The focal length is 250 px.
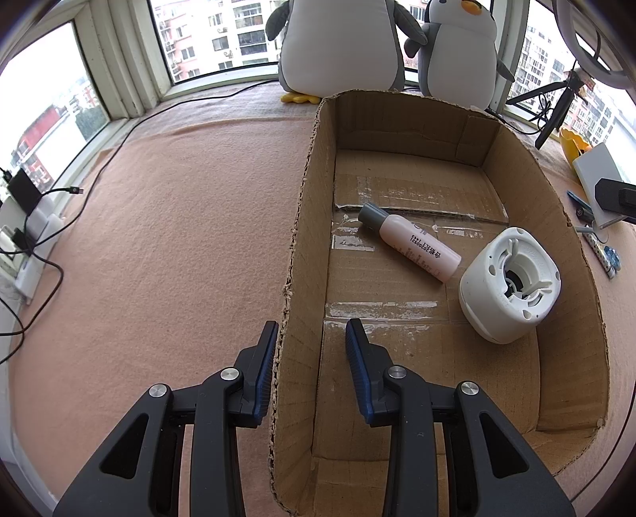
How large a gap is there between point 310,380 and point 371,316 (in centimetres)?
5.2

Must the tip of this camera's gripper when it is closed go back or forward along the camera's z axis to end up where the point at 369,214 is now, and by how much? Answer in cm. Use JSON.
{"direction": "forward", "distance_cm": 2.2}

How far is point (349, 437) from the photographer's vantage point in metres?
0.101

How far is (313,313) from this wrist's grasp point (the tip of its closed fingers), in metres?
0.022

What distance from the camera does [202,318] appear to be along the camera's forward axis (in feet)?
0.467

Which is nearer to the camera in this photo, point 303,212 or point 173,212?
point 303,212

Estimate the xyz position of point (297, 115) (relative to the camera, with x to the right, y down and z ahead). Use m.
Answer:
(-0.019, -0.188, 0.266)

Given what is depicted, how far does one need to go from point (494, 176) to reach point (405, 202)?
0.361 ft

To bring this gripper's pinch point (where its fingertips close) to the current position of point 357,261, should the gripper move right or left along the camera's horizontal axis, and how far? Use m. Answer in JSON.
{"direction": "right", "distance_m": 0.029}

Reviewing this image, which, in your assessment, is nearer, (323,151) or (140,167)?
(323,151)

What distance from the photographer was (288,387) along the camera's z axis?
75 mm

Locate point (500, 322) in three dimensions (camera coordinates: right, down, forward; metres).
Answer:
(0.088, 0.027, 0.088)

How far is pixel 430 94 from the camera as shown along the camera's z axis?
0.270m

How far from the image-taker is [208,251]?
0.549 feet

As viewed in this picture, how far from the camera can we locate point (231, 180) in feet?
0.670

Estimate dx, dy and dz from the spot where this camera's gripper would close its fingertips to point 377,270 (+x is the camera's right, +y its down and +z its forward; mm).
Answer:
(41, -31, 18)

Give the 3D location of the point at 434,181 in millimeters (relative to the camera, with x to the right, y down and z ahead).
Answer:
(105, -72, 185)

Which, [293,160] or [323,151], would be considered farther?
[293,160]

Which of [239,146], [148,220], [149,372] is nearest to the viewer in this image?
[149,372]

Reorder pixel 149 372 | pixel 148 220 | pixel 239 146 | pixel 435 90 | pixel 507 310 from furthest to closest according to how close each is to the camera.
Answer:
1. pixel 435 90
2. pixel 239 146
3. pixel 148 220
4. pixel 149 372
5. pixel 507 310

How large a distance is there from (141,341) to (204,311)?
5.6 cm

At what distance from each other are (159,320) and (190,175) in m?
0.151

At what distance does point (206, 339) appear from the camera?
136 millimetres

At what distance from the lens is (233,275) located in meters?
0.157

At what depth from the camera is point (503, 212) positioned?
0.539ft

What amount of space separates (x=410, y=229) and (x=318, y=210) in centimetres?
5.8
